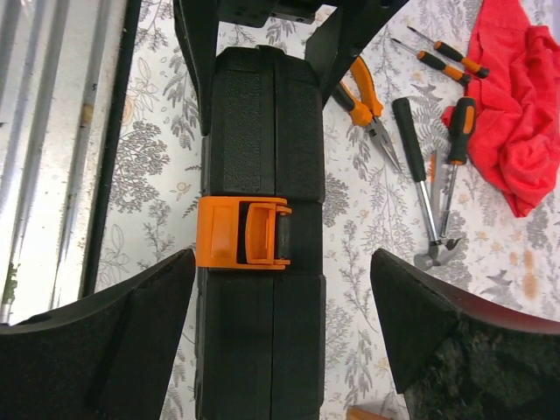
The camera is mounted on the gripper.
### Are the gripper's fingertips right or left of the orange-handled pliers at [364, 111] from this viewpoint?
left

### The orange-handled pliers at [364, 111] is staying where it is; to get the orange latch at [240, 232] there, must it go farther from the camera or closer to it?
farther

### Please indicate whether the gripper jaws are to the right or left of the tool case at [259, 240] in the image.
right

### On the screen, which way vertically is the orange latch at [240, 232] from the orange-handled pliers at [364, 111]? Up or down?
down

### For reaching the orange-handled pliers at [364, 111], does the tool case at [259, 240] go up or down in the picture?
up

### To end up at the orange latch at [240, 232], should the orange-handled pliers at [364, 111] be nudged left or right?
left

